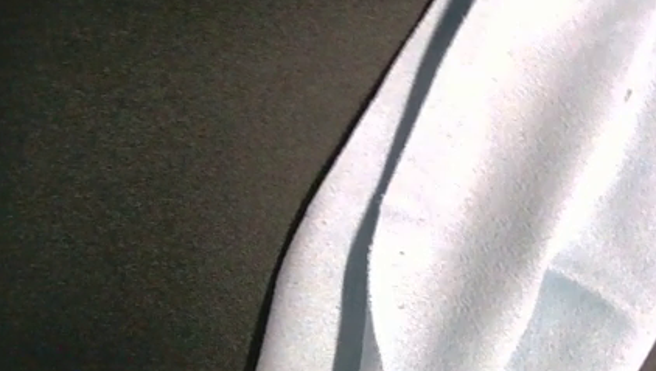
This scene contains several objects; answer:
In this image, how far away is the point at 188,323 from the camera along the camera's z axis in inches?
4.52

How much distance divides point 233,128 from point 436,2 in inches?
1.64

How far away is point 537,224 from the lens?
4.62 inches

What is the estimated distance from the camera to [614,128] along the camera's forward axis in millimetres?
120

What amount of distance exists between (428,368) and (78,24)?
83 mm

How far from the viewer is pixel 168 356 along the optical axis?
11.4 cm

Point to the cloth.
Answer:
[529, 249]

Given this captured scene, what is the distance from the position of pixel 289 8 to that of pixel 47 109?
1.70 inches

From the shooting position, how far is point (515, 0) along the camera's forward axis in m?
0.120

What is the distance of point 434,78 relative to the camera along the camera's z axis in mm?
118

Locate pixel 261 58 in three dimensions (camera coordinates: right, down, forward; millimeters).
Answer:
(-11, -22, 115)

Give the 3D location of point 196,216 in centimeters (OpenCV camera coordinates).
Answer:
(-2.2, 0.5, 11.5)

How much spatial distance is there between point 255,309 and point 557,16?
0.075 m

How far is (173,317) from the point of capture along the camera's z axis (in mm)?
114

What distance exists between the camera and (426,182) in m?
0.119
